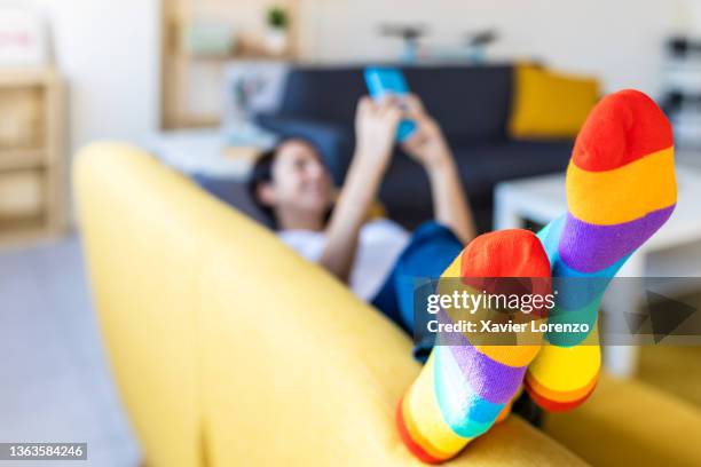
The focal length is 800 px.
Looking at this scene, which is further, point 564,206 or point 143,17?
point 143,17

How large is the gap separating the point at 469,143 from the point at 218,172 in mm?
1664

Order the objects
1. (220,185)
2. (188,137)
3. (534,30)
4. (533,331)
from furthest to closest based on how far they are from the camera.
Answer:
(534,30)
(188,137)
(220,185)
(533,331)

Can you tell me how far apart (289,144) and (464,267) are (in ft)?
4.38

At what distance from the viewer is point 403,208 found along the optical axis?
11.4ft

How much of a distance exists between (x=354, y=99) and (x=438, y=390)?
135 inches

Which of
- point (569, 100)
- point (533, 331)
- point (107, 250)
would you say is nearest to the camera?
point (533, 331)

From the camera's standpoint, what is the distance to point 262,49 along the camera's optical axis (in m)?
4.48

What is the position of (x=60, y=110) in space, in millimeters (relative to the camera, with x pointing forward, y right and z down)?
(3744, -1365, -579)

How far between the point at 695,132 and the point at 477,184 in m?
3.64

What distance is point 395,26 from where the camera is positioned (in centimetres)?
485

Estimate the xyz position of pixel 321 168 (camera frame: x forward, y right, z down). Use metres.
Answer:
(1.93, -0.07, -0.16)

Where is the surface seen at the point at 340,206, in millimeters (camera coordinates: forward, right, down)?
(1692, -21, -57)

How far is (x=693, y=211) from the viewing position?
2660 millimetres

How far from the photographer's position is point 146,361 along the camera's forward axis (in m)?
1.55

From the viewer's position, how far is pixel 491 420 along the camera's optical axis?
723 mm

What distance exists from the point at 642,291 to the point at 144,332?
100cm

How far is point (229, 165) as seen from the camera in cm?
335

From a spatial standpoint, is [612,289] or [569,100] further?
[569,100]

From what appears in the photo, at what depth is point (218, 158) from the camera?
3.46m

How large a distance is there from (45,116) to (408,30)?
208 cm

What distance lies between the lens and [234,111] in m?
4.22

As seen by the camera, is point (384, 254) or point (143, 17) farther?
point (143, 17)
